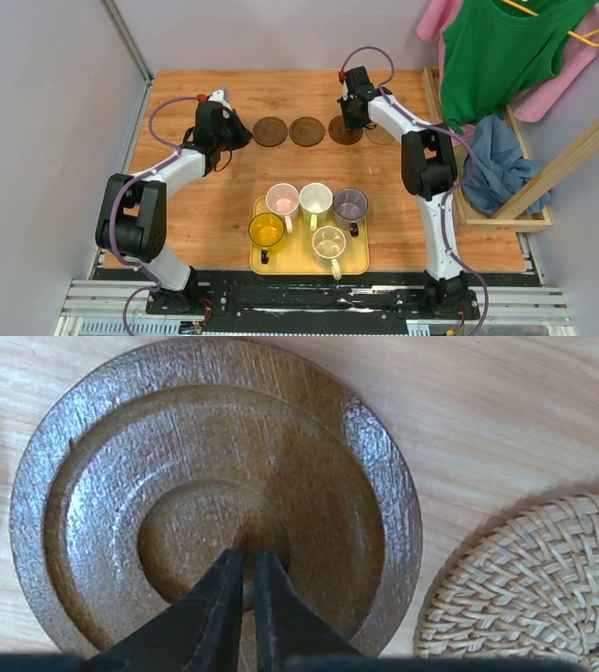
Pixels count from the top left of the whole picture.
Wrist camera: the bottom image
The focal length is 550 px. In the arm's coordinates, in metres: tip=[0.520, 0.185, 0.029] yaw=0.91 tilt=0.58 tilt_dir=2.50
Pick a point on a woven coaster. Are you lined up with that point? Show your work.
Woven coaster: at (584, 609)
Spot straight below the gripper: (249, 555)
Error right in the image ≈ 0.098 m
Error up in the image ≈ -0.016 m
Image right, in the arm's axes = (cos(yaw), sin(yaw)) = (cos(0.91), sin(0.91)) = (0.614, 0.790)
Image up, in the arm's axes = (-sin(yaw), cos(yaw)) = (-0.790, 0.614)
Move = error right × image right + error up × image up = 0.098 × (0.614, 0.790) + (-0.016) × (-0.790, 0.614) = (0.073, 0.068) m
Goal = tip + move = (0.520, 0.185) + (0.073, 0.068) = (0.593, 0.253) m
Length of the move = √(0.073² + 0.068²) = 0.100 m
Lined up (within 0.02 m)? 0.100 ≥ 0.02, so no
